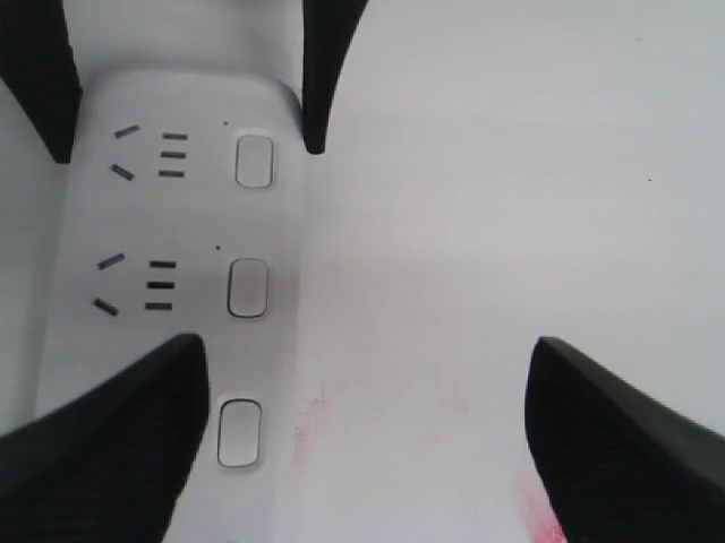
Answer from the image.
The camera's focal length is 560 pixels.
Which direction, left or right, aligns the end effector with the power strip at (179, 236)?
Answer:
left
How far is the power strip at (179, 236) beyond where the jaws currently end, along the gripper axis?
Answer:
6.2 centimetres more.
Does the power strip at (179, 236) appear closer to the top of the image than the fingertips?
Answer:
Yes.
